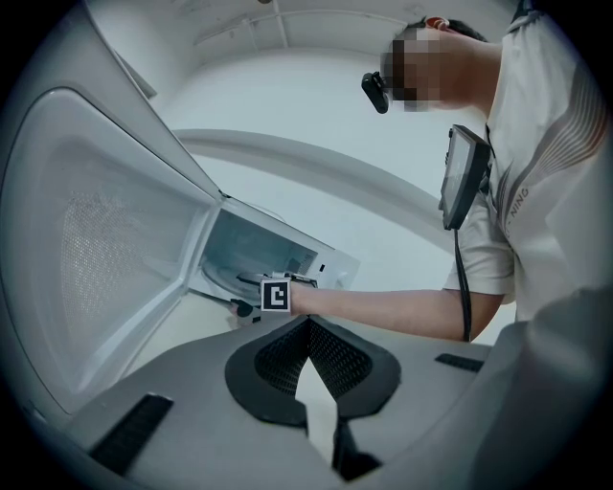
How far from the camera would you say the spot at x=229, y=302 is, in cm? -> 34.5 centimetres
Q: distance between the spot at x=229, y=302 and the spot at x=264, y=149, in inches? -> 37.3 inches
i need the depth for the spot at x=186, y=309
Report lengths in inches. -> 9.2 inches
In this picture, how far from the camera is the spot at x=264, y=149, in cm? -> 84.7 centimetres
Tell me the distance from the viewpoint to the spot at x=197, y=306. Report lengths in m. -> 0.265 metres
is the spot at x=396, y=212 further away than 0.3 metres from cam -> yes
